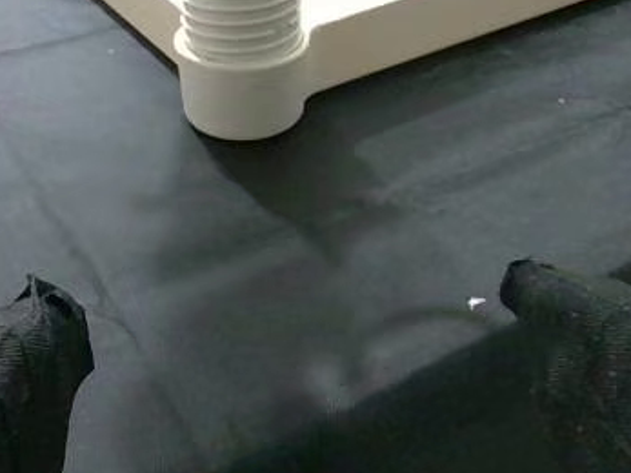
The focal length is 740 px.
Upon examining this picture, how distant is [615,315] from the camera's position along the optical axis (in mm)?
85

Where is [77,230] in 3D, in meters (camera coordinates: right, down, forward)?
(-0.090, -0.002, 0.274)

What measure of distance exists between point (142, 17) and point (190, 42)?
3.93 inches

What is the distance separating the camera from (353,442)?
0.21 m

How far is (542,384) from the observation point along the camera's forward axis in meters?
0.10

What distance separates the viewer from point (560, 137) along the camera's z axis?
1.084 ft

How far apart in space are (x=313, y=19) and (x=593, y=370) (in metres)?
0.28

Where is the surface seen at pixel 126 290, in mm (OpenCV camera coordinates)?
(-65, 19, 250)

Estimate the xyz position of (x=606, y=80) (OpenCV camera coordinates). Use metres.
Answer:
(0.139, -0.075, 0.370)

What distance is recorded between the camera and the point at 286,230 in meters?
0.28

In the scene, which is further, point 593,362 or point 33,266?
point 33,266

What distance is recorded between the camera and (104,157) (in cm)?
31.2

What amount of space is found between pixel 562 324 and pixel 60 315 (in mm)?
63

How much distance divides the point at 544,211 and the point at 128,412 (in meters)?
0.17

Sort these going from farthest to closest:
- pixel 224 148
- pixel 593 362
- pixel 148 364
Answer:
pixel 224 148, pixel 148 364, pixel 593 362

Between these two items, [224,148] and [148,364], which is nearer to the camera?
[148,364]

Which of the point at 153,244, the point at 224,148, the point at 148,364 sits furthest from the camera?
the point at 224,148

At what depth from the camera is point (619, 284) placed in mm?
92

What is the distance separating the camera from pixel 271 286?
25.4cm

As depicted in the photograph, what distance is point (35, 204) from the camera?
0.933 ft

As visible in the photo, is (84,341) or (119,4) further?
(119,4)

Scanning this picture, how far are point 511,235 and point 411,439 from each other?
0.312ft

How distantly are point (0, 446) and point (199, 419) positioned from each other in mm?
141
